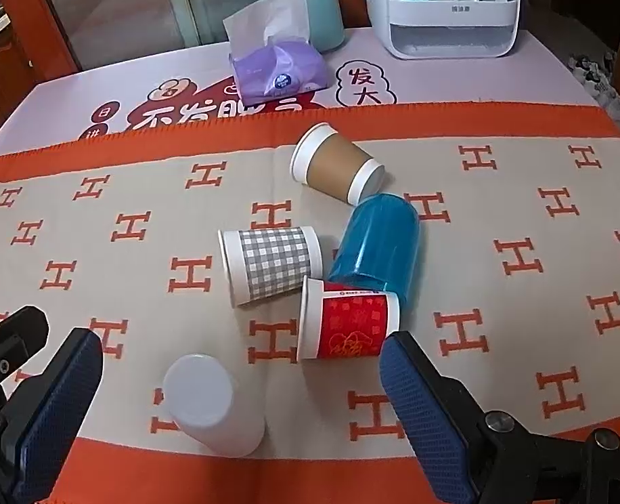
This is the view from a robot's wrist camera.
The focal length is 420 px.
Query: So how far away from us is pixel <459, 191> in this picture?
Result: ~478 millimeters.
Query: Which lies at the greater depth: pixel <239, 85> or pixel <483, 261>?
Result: Pixel <239, 85>.
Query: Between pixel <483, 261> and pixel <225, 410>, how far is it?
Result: ~303 millimeters.
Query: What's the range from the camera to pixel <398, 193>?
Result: ~484 millimeters.
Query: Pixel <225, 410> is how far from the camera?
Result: ~257 millimeters.
